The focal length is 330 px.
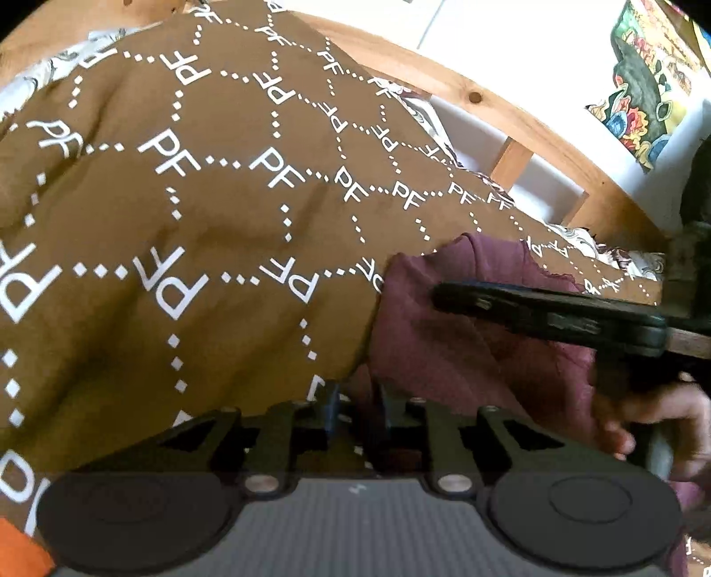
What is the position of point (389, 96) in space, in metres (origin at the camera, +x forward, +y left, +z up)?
(0.320, -0.034, 0.243)

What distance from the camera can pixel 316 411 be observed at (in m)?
0.101

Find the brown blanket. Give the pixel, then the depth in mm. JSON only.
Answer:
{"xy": [200, 213], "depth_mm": 145}

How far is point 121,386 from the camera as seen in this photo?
3.76 inches

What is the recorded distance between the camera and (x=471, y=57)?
39.7 centimetres

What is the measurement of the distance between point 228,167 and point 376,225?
130 millimetres

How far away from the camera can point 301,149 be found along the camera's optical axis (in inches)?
8.45

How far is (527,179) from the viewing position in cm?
49.5

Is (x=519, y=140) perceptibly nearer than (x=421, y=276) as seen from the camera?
No

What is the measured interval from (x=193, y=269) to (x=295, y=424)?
0.088 metres

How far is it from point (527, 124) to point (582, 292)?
0.947 ft

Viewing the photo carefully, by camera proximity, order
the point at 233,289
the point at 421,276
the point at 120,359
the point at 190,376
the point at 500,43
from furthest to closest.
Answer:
1. the point at 500,43
2. the point at 421,276
3. the point at 233,289
4. the point at 190,376
5. the point at 120,359

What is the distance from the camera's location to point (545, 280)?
30.2 centimetres

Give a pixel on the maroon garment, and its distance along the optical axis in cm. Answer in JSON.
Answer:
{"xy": [449, 337], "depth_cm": 20.8}

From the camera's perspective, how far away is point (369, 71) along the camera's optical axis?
378mm

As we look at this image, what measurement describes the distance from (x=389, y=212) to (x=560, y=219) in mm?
452

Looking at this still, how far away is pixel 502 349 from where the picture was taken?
0.779ft

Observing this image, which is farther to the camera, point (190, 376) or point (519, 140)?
point (519, 140)

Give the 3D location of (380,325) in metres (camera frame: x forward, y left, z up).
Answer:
(0.209, -0.013, -0.010)
